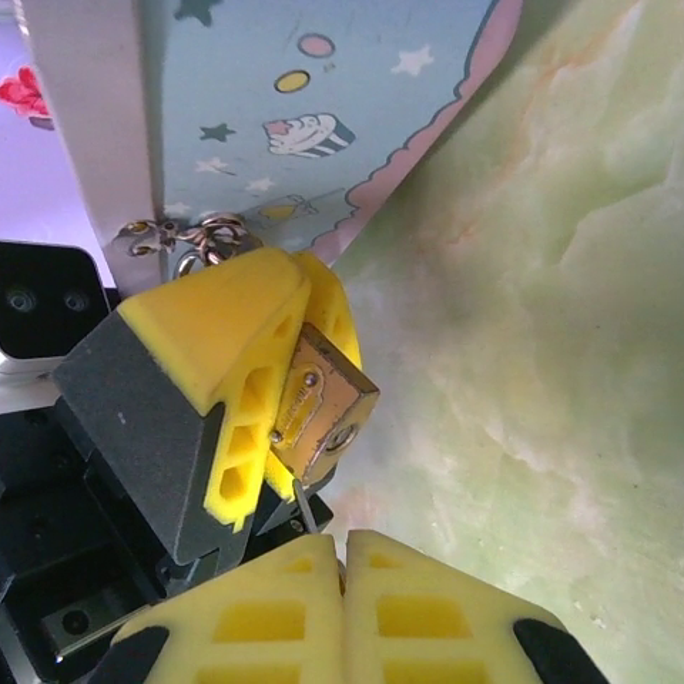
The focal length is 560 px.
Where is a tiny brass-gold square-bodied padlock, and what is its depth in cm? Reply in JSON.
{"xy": [328, 403], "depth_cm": 12.4}
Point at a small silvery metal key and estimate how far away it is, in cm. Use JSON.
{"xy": [305, 517], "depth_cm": 15.4}
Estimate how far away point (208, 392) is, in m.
0.111
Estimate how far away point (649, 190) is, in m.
0.091
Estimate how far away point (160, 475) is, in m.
0.119
